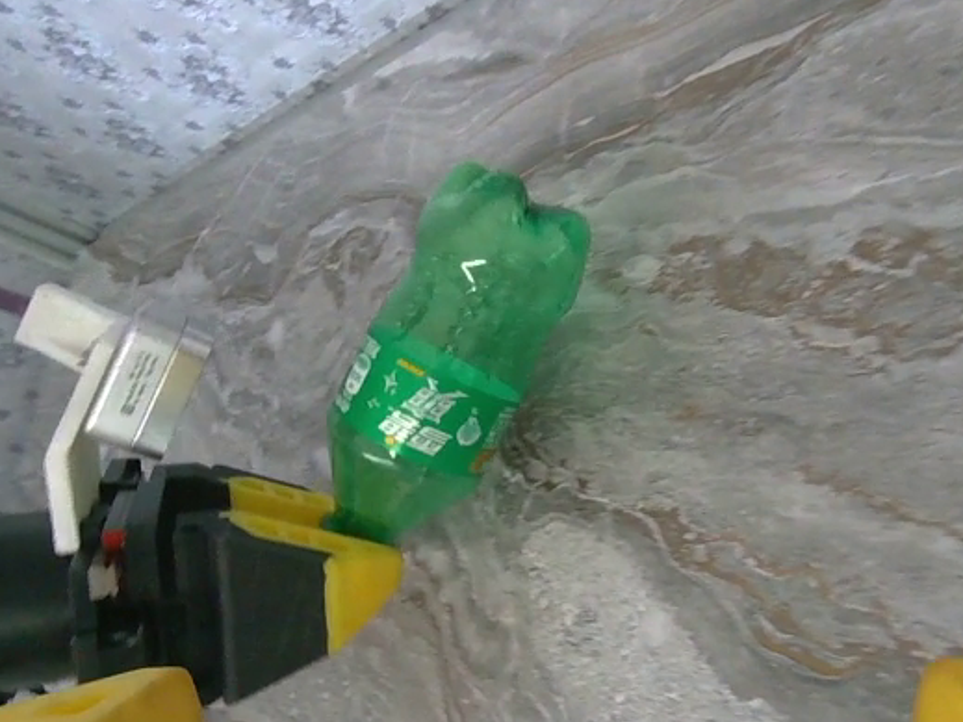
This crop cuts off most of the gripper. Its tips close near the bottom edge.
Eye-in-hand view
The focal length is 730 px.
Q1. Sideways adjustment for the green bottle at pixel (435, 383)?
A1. 3.9 cm to the left

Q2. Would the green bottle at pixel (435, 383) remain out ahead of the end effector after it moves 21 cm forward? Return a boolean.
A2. false

